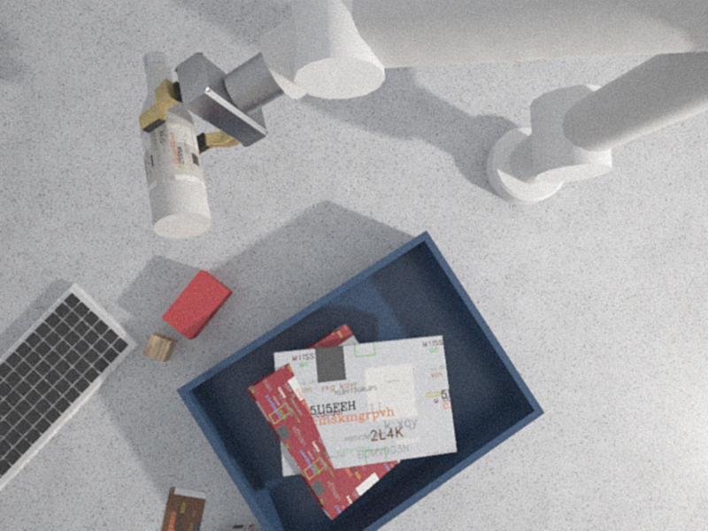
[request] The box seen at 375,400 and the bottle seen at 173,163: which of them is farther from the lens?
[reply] the box
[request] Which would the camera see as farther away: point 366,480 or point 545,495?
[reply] point 545,495
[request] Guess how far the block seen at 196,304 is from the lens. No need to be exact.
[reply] 0.68 meters
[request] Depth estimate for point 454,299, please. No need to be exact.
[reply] 0.70 meters
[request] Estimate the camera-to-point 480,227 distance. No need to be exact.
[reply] 0.75 meters
